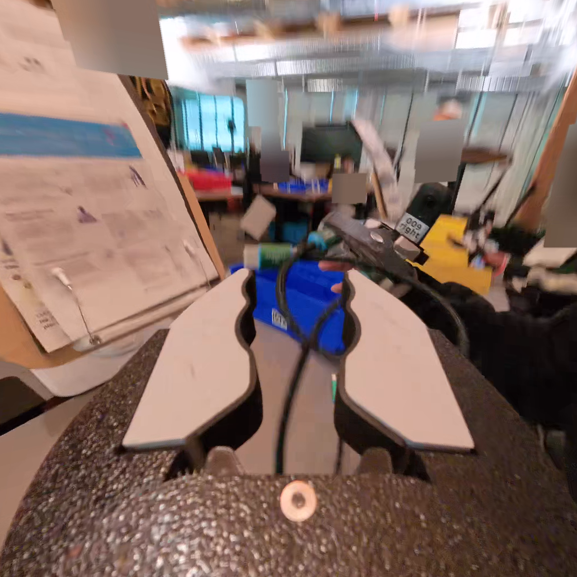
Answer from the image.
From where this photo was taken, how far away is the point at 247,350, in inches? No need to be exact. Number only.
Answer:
3
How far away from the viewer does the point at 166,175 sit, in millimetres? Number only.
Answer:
523
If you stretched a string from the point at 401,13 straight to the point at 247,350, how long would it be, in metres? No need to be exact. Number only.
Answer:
6.54
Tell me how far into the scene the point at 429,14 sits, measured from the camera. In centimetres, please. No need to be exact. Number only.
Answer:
457
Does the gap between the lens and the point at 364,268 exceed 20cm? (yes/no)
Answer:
yes
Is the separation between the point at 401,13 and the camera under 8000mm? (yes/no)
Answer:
yes
